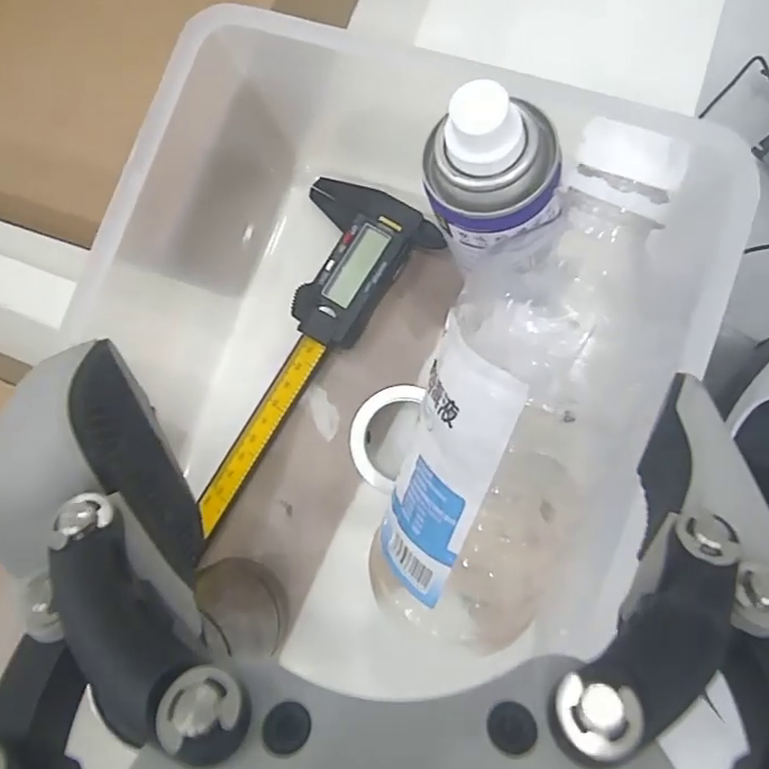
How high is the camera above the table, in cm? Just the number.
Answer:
25.5
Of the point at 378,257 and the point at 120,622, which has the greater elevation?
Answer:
point at 120,622
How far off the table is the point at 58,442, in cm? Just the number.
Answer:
17.3
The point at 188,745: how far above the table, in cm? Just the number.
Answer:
19.9
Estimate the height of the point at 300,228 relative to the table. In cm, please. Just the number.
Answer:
0.0
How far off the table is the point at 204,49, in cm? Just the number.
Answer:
9.5
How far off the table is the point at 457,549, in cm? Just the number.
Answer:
7.9
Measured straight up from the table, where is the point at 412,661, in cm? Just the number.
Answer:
0.0
